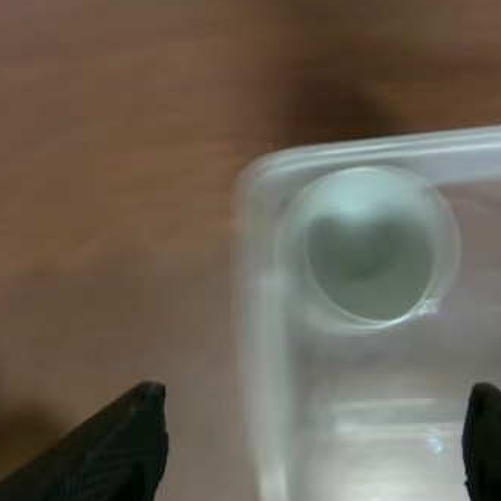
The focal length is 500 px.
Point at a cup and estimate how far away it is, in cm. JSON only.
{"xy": [370, 248], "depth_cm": 32.6}
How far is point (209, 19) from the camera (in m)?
0.331
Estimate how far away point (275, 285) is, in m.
0.329
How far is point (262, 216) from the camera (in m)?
0.329
